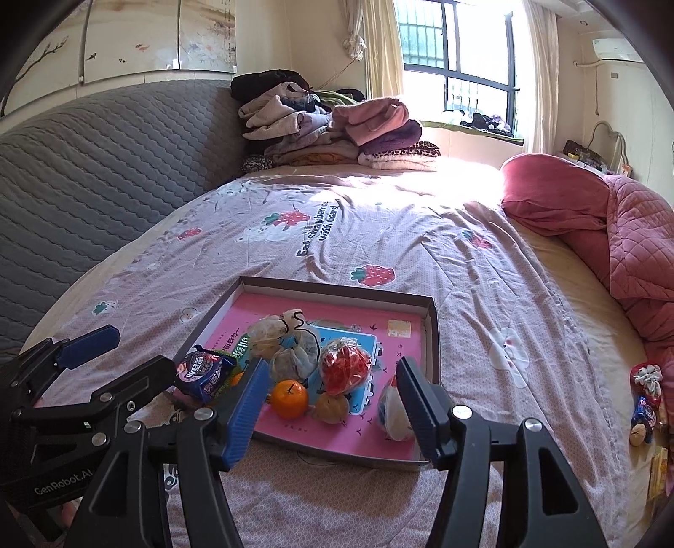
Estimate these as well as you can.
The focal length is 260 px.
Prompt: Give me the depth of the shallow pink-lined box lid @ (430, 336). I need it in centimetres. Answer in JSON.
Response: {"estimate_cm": 30.8}

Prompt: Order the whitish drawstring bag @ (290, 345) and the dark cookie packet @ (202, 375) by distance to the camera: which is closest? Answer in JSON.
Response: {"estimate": "dark cookie packet"}

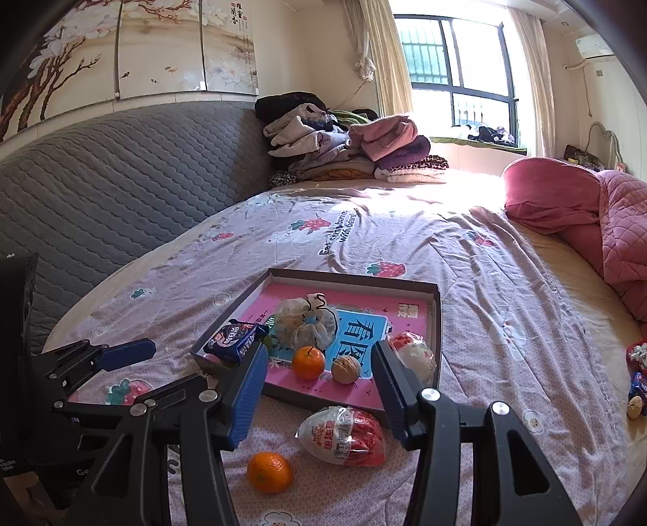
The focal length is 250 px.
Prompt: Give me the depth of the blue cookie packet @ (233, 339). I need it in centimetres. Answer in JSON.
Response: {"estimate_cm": 28.3}

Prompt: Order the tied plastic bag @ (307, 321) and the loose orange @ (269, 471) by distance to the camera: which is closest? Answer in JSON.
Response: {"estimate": "loose orange"}

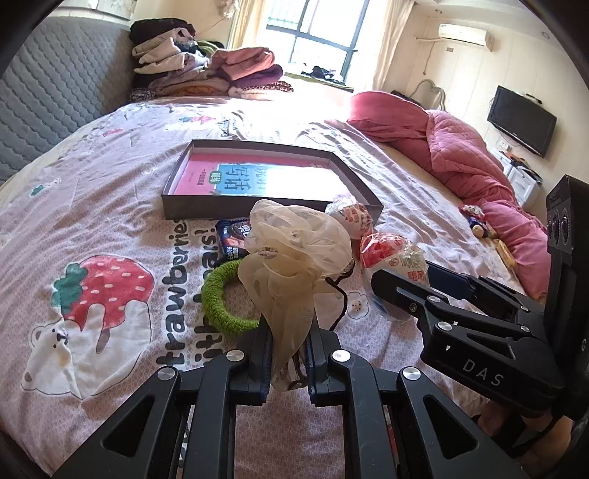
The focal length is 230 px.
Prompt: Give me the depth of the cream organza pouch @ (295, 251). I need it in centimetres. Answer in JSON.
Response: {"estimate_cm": 9.3}

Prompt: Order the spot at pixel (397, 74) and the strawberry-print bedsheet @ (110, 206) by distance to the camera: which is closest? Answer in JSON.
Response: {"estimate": "strawberry-print bedsheet @ (110, 206)"}

